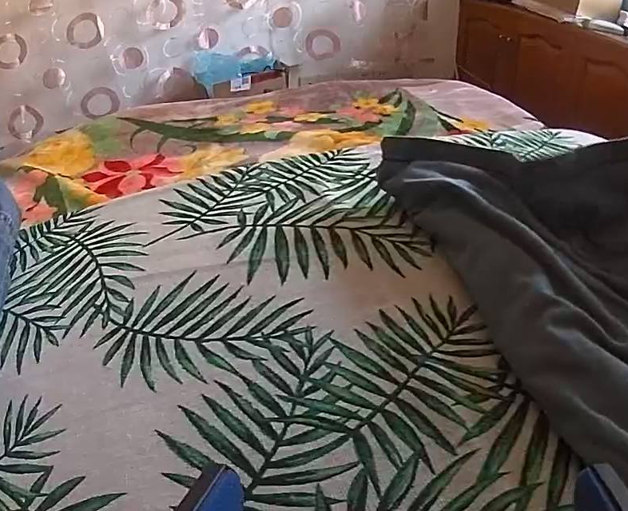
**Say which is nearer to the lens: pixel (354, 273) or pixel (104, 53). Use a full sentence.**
Between pixel (354, 273) and pixel (104, 53), the lens is nearest to pixel (354, 273).

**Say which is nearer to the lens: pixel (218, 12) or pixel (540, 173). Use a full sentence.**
Between pixel (218, 12) and pixel (540, 173), the lens is nearest to pixel (540, 173).

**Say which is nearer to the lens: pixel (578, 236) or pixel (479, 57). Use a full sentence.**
Between pixel (578, 236) and pixel (479, 57), the lens is nearest to pixel (578, 236).

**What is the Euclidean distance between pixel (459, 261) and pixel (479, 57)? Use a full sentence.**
The real-world distance between pixel (459, 261) and pixel (479, 57) is approximately 199 cm.

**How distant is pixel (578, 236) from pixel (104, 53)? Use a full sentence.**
As the crow flies, pixel (104, 53) to pixel (578, 236) is 192 cm.

